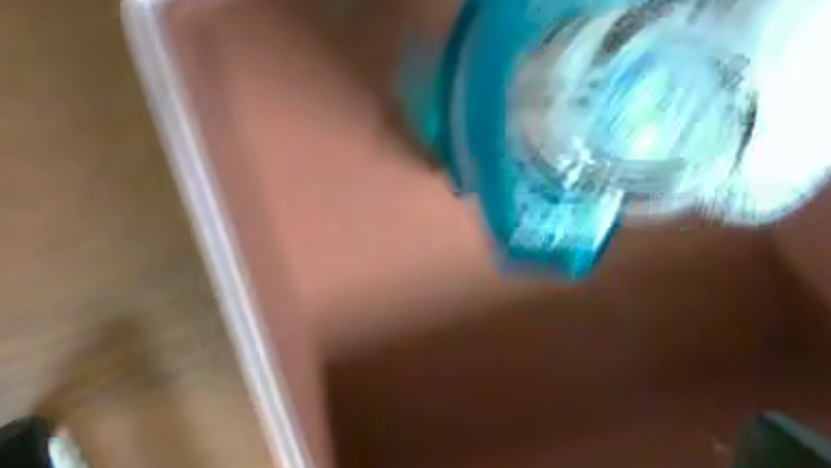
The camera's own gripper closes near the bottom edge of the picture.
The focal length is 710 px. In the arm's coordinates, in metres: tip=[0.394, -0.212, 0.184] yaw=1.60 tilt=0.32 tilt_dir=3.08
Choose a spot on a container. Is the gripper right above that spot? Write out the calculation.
Container: pixel (504, 412)
Going straight down, the gripper lands at: (388, 222)
Gap right in the picture: about 0.050 m
Gap up in the picture: about -0.080 m
Picture right, in the arm's axes = (cos(yaw), sin(yaw)) = (cos(1.60), sin(1.60)) = (-0.029, 1.000)
Picture up, in the arm's axes = (-sin(yaw), cos(yaw)) = (-1.000, -0.029)
Move = gap right * picture right + gap up * picture up = 0.050 * (-0.029, 1.000) + (-0.080) * (-1.000, -0.029) = (0.079, 0.052) m
Goal = tip + move = (0.394, -0.212) + (0.079, 0.052) = (0.473, -0.160) m
Distance to move = sqrt(0.079^2 + 0.052^2) = 0.095 m
Lined up (within 0.02 m)? 0.095 >= 0.02, so no
